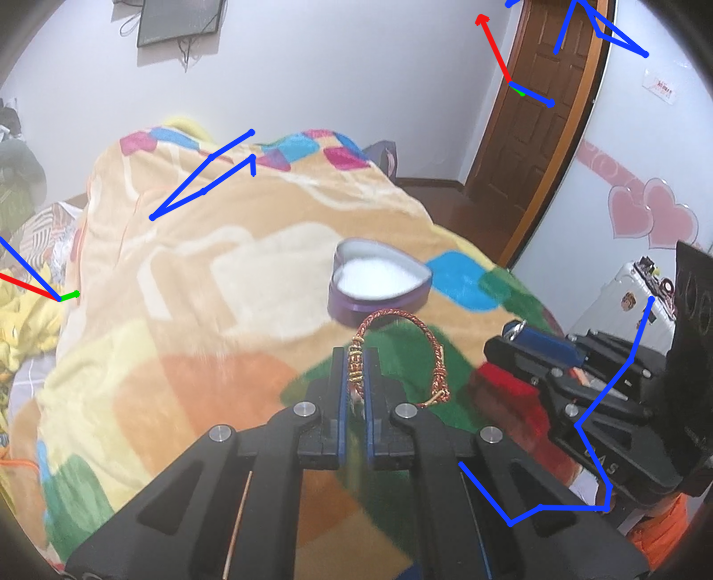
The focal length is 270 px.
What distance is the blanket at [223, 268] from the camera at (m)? The camera is 0.26 metres from the blanket at [223, 268].
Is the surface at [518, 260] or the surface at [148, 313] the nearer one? The surface at [148, 313] is the nearer one.
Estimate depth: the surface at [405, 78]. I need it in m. Roughly 1.29 metres.
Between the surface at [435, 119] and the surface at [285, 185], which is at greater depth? The surface at [435, 119] is deeper.
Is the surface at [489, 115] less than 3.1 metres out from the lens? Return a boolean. True
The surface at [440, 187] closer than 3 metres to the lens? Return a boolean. True
